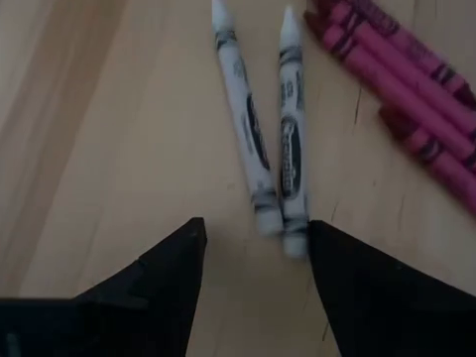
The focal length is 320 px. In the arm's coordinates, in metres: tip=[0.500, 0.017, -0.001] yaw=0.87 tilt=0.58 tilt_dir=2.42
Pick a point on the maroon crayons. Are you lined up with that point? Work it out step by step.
Maroon crayons: at (425, 109)
Going straight down, the gripper lands at: (259, 237)
Error right in the image ~ 0.056 m
Error up in the image ~ 0.042 m
Image right, in the arm's axes = (cos(yaw), sin(yaw)) = (cos(0.87), sin(0.87)) = (0.645, 0.764)
Image up, in the arm's axes = (-sin(yaw), cos(yaw)) = (-0.764, 0.645)
Move = error right * image right + error up * image up = 0.056 * (0.645, 0.764) + 0.042 * (-0.764, 0.645) = (0.004, 0.070) m
New position = tip + move = (0.500, 0.017) + (0.004, 0.070) = (0.504, 0.087) m
Length of the move = sqrt(0.004**2 + 0.070**2) = 0.070 m
Lined up (within 0.02 m)? 0.070 >= 0.02, so no
